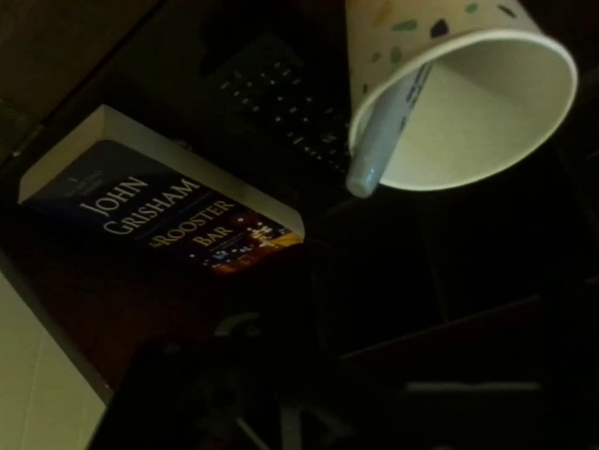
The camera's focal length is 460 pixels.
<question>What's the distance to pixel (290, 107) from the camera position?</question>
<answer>I'd say 281 mm.</answer>
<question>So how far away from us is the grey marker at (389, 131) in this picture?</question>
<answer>178 mm or so.</answer>
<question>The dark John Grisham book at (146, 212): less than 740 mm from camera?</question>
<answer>Yes.</answer>
